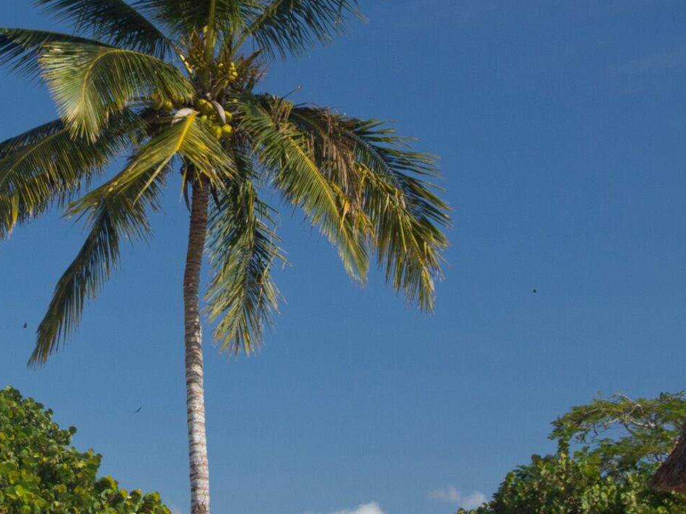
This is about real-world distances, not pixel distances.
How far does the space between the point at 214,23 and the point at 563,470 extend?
23.1ft

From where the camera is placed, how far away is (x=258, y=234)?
675 inches

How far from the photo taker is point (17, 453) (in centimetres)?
1926

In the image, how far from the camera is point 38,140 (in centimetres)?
1627

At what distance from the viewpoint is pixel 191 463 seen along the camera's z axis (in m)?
16.2

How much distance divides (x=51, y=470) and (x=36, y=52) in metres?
6.38

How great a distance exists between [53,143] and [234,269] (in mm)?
2536

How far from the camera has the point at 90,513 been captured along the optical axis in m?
20.0

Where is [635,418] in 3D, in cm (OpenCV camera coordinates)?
(521, 286, 2650)

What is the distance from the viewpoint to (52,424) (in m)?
20.7

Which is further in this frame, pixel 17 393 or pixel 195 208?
pixel 17 393

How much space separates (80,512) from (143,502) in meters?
1.49

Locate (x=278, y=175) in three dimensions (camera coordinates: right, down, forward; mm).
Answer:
(-722, -908, 15707)

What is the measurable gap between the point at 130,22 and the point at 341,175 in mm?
3098

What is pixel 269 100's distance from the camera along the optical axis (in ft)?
54.9

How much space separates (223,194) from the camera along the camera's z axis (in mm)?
16931

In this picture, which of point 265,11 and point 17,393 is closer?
point 265,11

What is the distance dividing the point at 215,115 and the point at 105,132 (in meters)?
1.35

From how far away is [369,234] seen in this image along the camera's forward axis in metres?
16.4

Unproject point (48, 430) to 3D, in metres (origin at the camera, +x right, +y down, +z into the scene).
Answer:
(-4.25, 2.50, 20.59)
